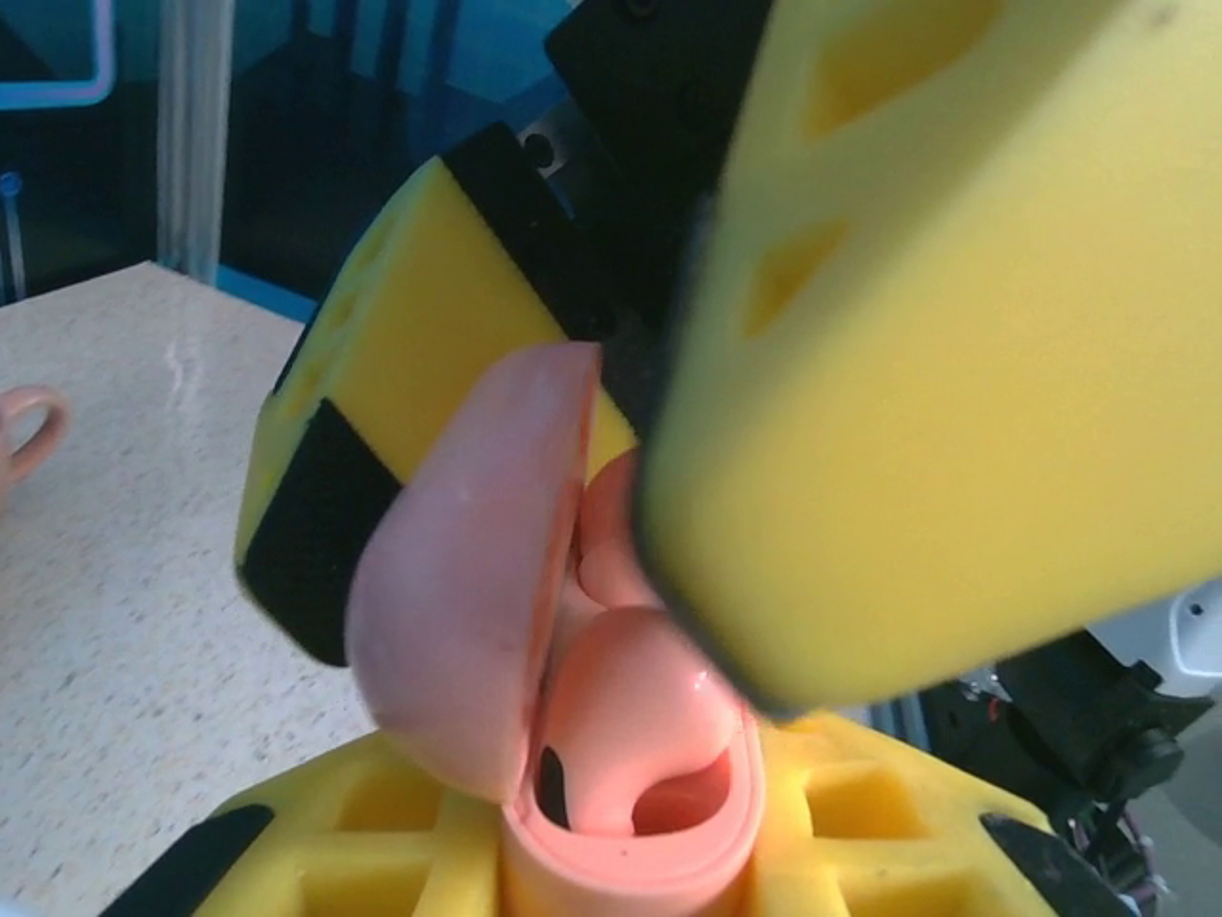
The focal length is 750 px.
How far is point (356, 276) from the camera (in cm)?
10.0
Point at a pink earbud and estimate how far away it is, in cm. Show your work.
Pixel: (642, 715)
Edges: (563, 658), (669, 778)
Span in the image = sqrt((669 - 563)^2 + (778 - 658)^2) = 160 px
True span: about 1.2 cm
Depth = focal length * true span / span in the image = 750 * 1.2 / 160 = 5.6 cm
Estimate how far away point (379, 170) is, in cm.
67.4
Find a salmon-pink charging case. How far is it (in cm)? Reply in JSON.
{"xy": [464, 568], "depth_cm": 4.8}
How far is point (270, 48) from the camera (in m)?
0.64
